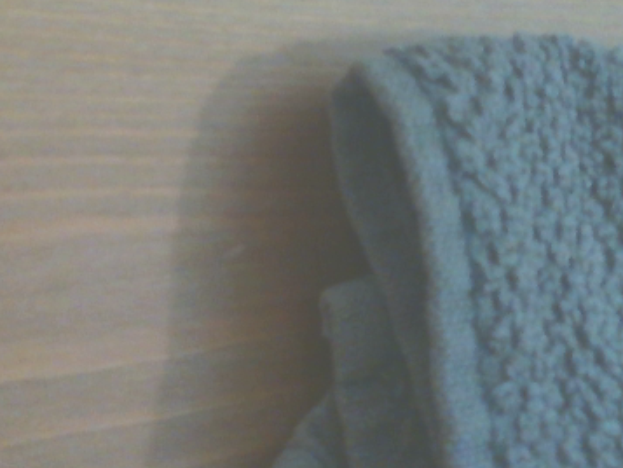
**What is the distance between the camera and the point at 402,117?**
13.3 cm

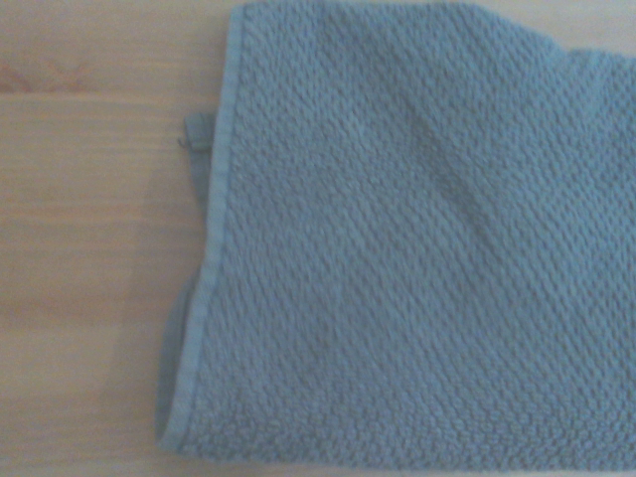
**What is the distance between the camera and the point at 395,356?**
22.7 cm

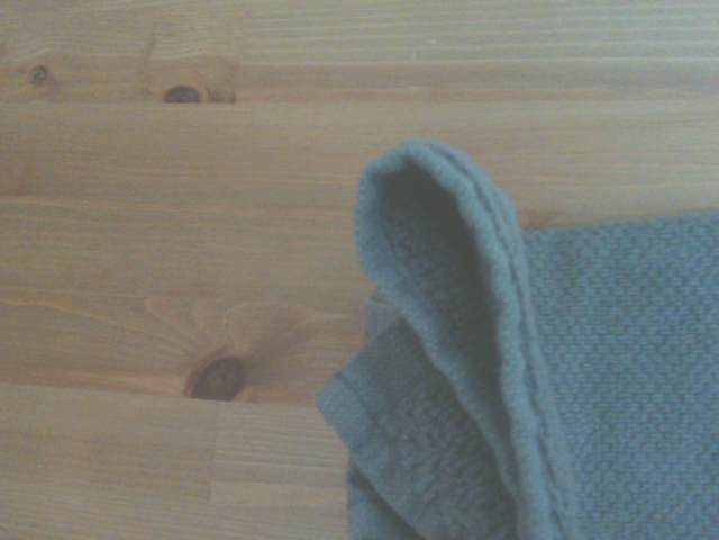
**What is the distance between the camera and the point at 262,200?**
31.5 cm

